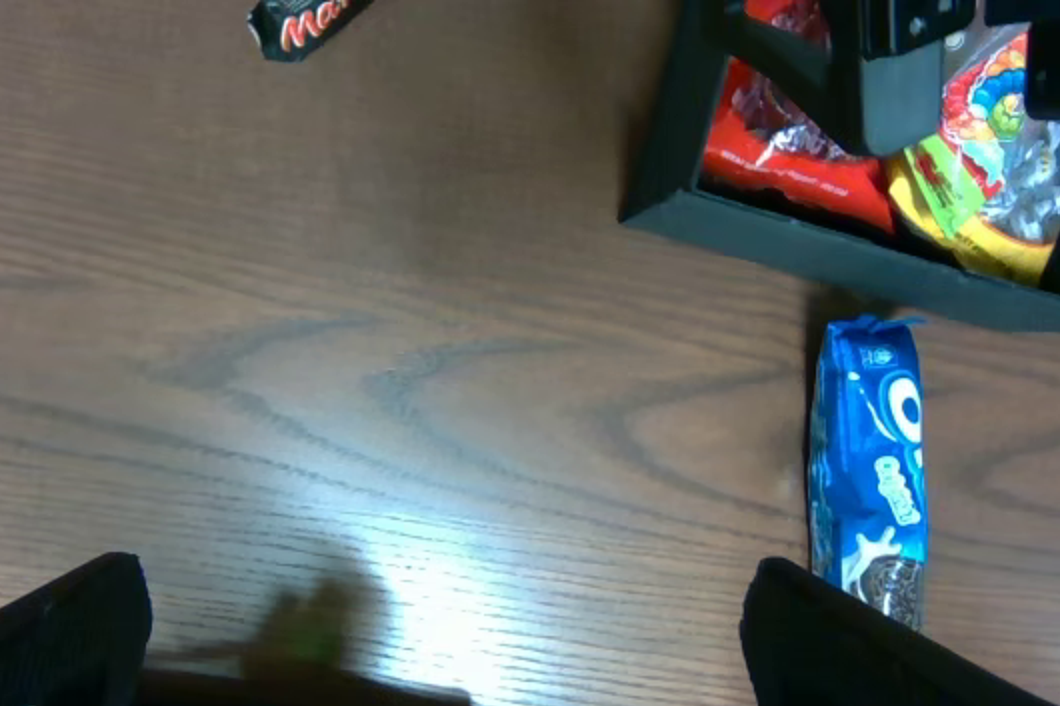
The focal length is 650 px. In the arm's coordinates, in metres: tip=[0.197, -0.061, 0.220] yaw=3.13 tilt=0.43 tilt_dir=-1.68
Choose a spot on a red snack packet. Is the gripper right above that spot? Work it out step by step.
Red snack packet: pixel (771, 151)
Going straight down, the gripper lands at: (419, 412)
Gap right in the picture ≈ 0.154 m
Gap up in the picture ≈ 0.121 m
Picture right, in the arm's axes = (cos(yaw), sin(yaw)) = (cos(3.13), sin(3.13)) = (-1.000, 0.012)
Picture up, in the arm's axes = (-sin(yaw), cos(yaw)) = (-0.012, -1.000)
Move = gap right * picture right + gap up * picture up = 0.154 * (-1.000, 0.012) + 0.121 * (-0.012, -1.000) = (-0.155, -0.119) m
Goal = tip + move = (0.197, -0.061) + (-0.155, -0.119) = (0.042, -0.180) m
Distance to move = sqrt((-0.155)^2 + (-0.119)^2) = 0.195 m
Lined up (within 0.02 m)? 0.195 >= 0.02, so no
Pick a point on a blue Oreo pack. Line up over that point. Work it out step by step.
Blue Oreo pack: pixel (869, 511)
Going straight down, the gripper lands at: (419, 412)
Gap right in the picture ≈ 0.206 m
Gap up in the picture ≈ -0.041 m
Picture right, in the arm's axes = (cos(yaw), sin(yaw)) = (cos(3.13), sin(3.13)) = (-1.000, 0.012)
Picture up, in the arm's axes = (-sin(yaw), cos(yaw)) = (-0.012, -1.000)
Move = gap right * picture right + gap up * picture up = 0.206 * (-1.000, 0.012) + (-0.041) * (-0.012, -1.000) = (-0.206, 0.043) m
Goal = tip + move = (0.197, -0.061) + (-0.206, 0.043) = (-0.009, -0.018) m
Distance to move = sqrt((-0.206)^2 + 0.043^2) = 0.210 m
Lined up before the move (within 0.02 m)? 0.210 >= 0.02, so no
